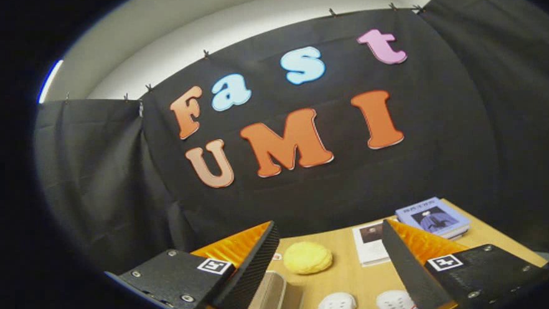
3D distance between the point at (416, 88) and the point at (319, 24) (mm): 573
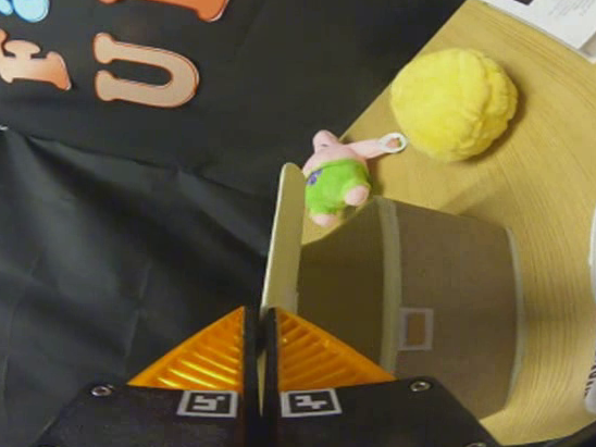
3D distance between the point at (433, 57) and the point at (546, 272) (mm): 290
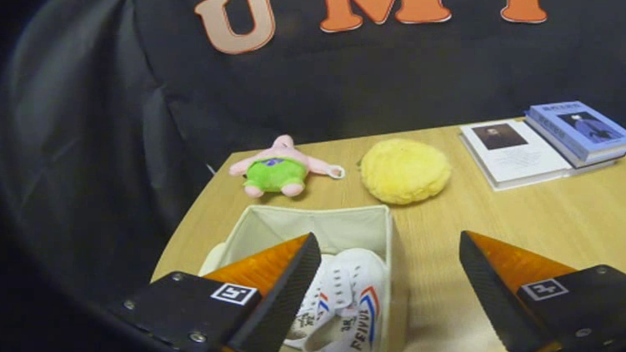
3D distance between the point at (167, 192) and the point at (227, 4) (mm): 805
